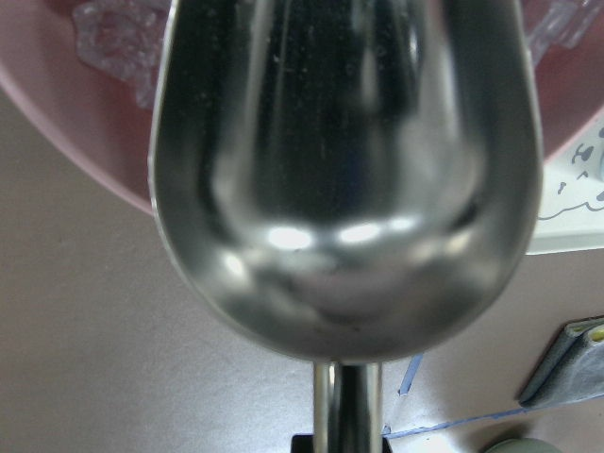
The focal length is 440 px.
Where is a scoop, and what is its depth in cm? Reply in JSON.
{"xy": [344, 160], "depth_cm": 10.9}
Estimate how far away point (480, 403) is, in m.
0.456
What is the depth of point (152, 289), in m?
0.261
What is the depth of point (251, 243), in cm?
11.0
